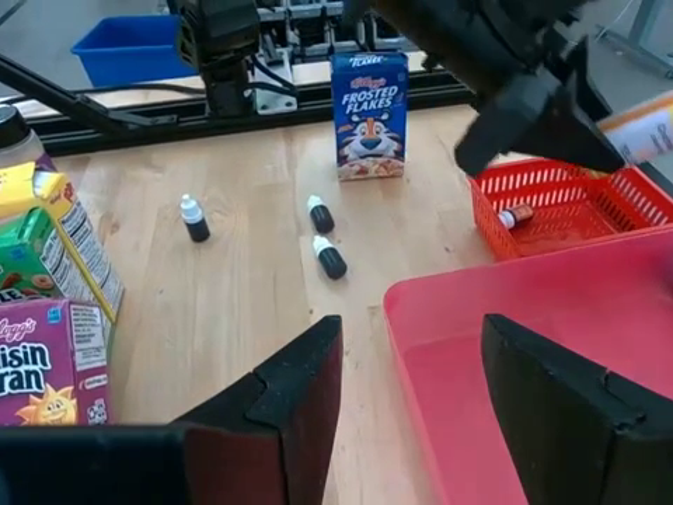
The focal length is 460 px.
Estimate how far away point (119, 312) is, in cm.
38.0
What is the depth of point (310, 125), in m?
0.586
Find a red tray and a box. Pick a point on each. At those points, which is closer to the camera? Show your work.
Red tray: pixel (655, 302), depth ≈ 36.8 cm
Box: pixel (369, 75), depth ≈ 41.9 cm
Comparison: 36.8 < 41.9
Closer: red tray
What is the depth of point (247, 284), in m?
0.398
